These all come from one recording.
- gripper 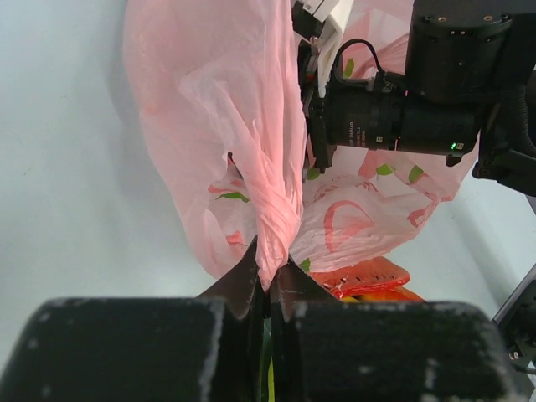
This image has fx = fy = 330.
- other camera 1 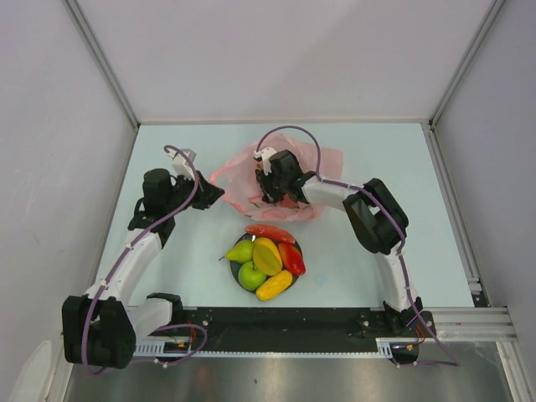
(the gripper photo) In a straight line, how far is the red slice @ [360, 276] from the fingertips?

19.5 cm.

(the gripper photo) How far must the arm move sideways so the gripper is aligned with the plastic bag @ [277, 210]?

Right 0.5 cm.

